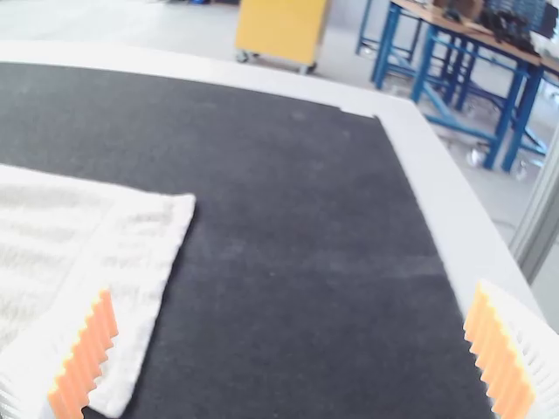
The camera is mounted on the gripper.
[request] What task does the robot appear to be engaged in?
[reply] The robot appears to be preparing to handle or fold a white cloth.
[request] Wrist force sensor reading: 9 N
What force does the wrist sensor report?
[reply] The wrist sensor reports a force of 9 N.
[request] Compute the depth of pixel (44, 213) in camera coordinates. Use m.
[reply] 0.424
[request] Which has the lower depth value, the towel at pixel (132, 253) or pixel (189, 23)?
[reply] towel at pixel (132, 253)
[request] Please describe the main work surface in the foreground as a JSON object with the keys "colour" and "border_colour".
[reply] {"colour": "dark grey", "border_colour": "white"}
[request] From the towel at pixel (132, 253), how far is pixel (44, 213)? Use m.
[reply] 0.111
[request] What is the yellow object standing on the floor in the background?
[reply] It appears to be a yellow cart or cabinet on casters.
